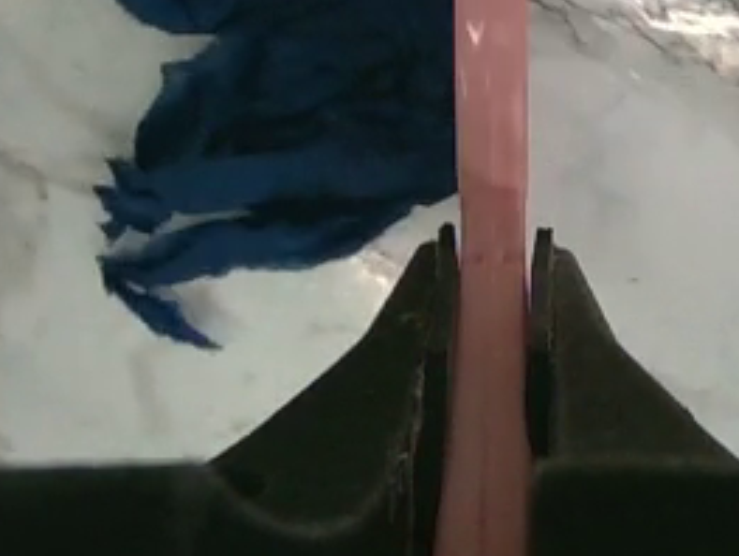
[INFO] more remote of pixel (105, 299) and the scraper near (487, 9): Pixel (105, 299)
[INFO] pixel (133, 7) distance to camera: 10 inches
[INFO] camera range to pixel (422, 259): 5 inches
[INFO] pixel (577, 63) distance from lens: 10 inches
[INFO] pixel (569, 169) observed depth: 11 inches
